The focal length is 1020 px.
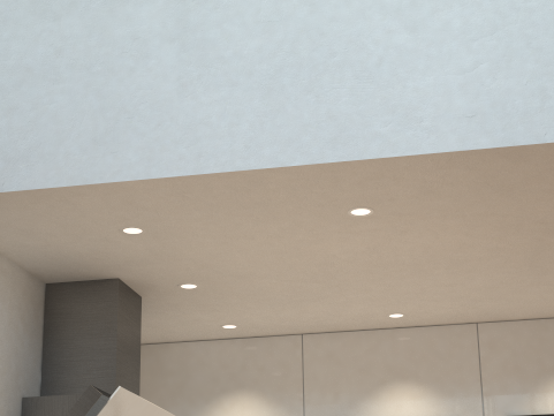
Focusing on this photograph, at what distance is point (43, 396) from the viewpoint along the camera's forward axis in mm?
3828

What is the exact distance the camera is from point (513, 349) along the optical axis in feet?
15.8

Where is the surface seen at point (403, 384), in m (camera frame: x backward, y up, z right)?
(-4.86, -0.85, 0.61)

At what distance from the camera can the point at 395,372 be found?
4882mm

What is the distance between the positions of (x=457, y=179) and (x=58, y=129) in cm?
127

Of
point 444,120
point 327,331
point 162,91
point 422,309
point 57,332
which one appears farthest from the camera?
point 327,331

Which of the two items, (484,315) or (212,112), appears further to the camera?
(484,315)

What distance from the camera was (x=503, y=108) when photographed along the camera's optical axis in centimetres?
301

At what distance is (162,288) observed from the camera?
427cm

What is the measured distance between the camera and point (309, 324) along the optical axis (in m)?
4.87

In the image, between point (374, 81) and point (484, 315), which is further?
point (484, 315)

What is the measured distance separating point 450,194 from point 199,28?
961 millimetres

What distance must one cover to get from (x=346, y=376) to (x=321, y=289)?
78 centimetres

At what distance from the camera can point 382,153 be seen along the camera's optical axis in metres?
3.03

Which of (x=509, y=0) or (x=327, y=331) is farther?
(x=327, y=331)

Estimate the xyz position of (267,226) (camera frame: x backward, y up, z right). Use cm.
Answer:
(-357, -7, -3)

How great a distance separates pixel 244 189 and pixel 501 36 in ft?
2.99

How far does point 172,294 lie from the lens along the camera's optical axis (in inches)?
171

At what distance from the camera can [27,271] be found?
13.2 ft

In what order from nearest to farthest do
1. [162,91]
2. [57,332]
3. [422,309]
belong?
[162,91] → [57,332] → [422,309]

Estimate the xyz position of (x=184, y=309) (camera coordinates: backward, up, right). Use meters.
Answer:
(-4.58, -0.46, -0.41)

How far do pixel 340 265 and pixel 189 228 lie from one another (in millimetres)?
715

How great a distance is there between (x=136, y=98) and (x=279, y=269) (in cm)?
107
